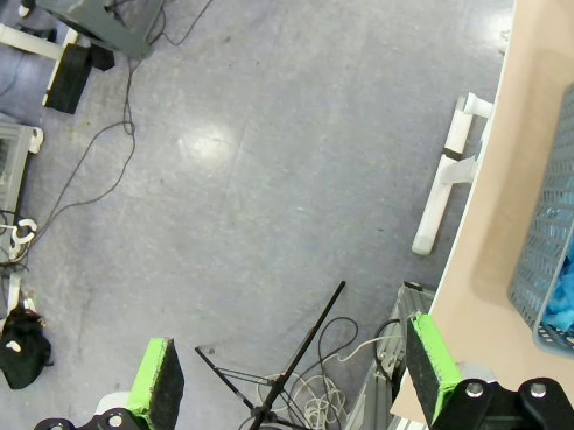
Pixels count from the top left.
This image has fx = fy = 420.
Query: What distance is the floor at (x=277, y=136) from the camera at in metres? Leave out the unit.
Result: 1.38
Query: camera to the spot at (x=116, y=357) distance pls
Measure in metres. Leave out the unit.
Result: 1.59
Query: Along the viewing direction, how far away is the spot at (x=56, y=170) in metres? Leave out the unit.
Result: 1.60
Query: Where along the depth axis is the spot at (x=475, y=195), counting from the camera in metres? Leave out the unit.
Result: 0.45
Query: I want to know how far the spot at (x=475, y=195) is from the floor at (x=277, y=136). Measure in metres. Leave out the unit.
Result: 0.99
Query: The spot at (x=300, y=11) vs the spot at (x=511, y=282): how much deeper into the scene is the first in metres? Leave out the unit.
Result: 0.89
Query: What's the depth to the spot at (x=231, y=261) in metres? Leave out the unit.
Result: 1.44
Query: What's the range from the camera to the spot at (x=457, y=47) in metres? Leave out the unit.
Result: 1.23
